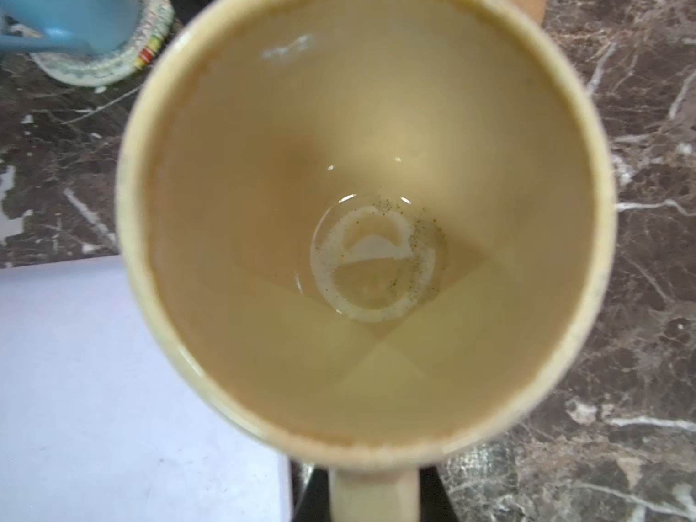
What's the camera depth reading for the surface at x=267, y=518 (cm)? Digits only.
16.9
If I'm looking through this camera, how far away is the surface at x=55, y=47 (cm)? Digits only.
19.4
Work out which of the surface at x=573, y=496 and the surface at x=603, y=110 is closer to the camera.
surface at x=573, y=496
Please report the distance between the lens and the surface at x=646, y=165. Answer in cm. Digits only.
17.9
From the surface at x=164, y=372, how far is the surface at x=603, y=110 (cm)? Digits only.
31.0
What's the camera depth reading for the surface at x=122, y=364 (cm)? Digits only.
19.1
